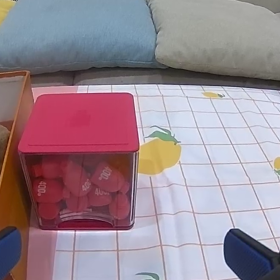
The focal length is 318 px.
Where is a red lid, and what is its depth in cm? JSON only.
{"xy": [80, 123], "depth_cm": 33.0}
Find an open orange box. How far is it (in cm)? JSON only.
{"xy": [11, 196], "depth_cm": 29.1}
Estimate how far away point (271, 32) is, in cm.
70.0
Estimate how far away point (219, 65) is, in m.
0.661
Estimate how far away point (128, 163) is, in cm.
31.4
